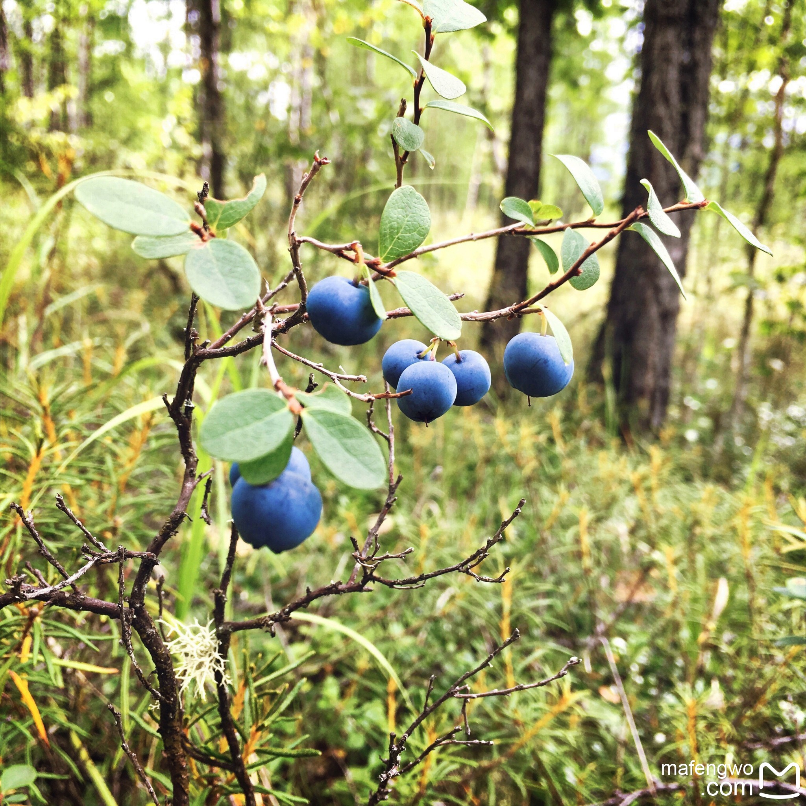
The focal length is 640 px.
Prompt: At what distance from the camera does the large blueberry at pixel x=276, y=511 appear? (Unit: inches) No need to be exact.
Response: about 3 in

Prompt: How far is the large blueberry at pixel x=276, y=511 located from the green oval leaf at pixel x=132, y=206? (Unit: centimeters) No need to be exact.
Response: about 4 cm

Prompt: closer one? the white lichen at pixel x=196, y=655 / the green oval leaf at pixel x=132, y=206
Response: the green oval leaf

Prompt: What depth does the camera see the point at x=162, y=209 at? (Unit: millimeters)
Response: about 84 mm

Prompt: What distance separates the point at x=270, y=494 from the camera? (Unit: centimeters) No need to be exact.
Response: about 8 cm

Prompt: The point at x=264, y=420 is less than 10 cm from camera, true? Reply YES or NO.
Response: YES

